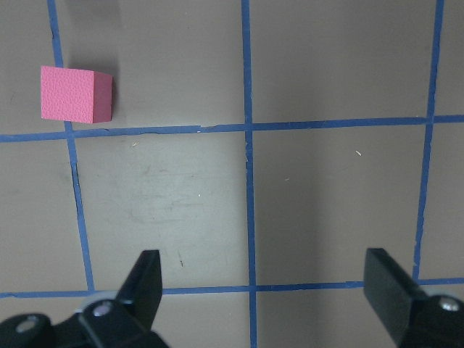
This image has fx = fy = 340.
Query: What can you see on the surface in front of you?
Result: I can see a pink block and blue lines forming a grid on a grey surface.
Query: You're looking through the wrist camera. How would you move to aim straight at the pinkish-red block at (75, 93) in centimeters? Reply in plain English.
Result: 20.1 cm left and 8.0 cm up to line up with the pinkish-red block at (75, 93).
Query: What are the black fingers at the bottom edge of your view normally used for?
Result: They are normally used for gripping and picking up objects.
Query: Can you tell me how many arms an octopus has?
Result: Eight arms
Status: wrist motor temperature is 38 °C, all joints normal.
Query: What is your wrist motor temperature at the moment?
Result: My wrist motor temperature is 38 °C.
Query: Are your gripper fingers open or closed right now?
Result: Open, spread apart
